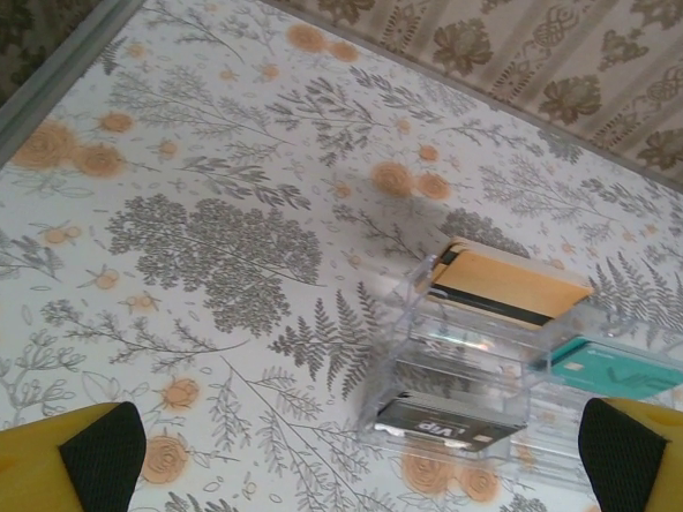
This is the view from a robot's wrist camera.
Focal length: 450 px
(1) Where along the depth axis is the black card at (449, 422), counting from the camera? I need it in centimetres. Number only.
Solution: 28.7
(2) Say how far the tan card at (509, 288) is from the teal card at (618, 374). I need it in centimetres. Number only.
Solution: 10.6
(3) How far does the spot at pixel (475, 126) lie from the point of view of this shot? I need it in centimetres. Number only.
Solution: 47.7
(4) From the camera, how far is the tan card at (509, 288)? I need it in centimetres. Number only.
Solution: 26.8
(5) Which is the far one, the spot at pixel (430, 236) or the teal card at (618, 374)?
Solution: spot at pixel (430, 236)
